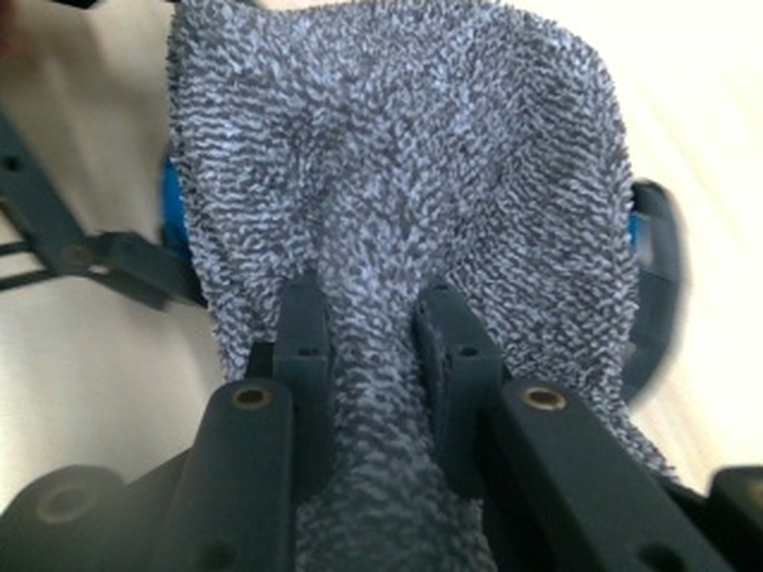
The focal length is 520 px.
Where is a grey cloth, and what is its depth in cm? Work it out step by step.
Position in the image: (400, 187)
Edge pixels: (209, 303), (625, 242)
Span in the image = sqrt((625 - 209)^2 + (303 - 242)^2) = 420 px
Real span: about 7.9 cm
Depth = focal length * real span / span in the image = 520 * 7.9 / 420 = 9.8 cm
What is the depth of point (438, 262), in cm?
9.9
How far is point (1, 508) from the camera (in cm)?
14.8
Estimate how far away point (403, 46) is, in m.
0.103
